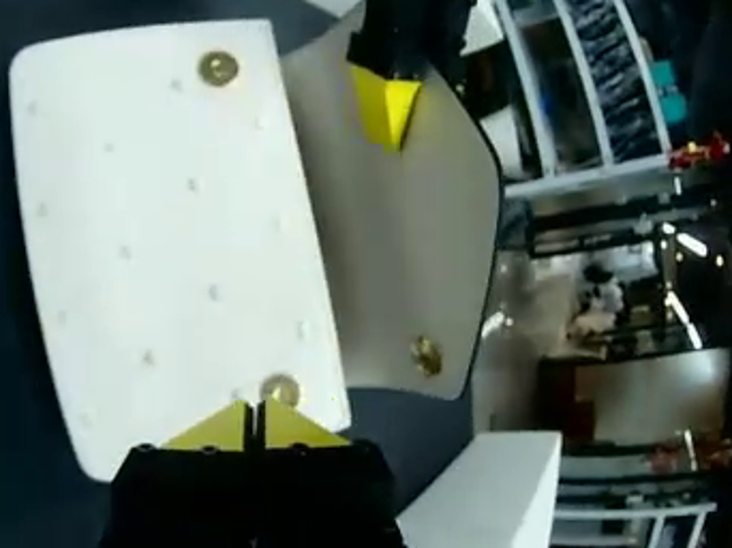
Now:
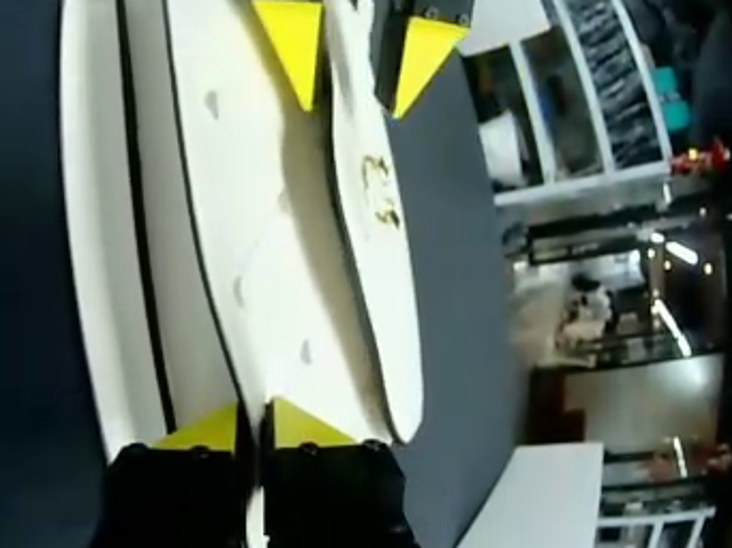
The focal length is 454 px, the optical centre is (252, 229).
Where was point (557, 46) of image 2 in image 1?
[558, 38]
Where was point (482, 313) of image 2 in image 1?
hidden
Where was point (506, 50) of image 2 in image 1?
[505, 46]
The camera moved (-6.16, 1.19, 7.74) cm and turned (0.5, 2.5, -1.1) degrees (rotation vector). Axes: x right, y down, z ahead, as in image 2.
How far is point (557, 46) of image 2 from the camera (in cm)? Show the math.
Match in image 1: (558, 38)
Lens distortion: too large to triangulate
Depth ≈ 199.6 cm
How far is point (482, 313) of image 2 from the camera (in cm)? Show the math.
Match in image 1: hidden, so can't triangulate
Depth ≈ 44.7 cm
